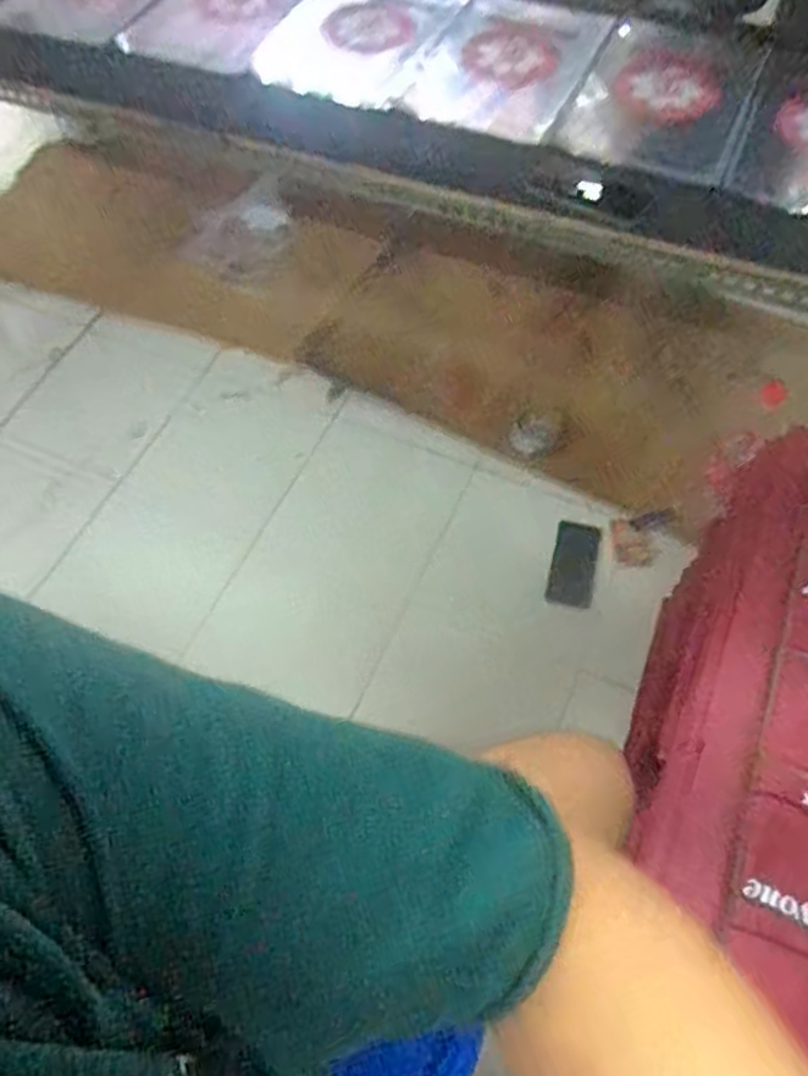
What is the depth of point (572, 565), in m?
1.277
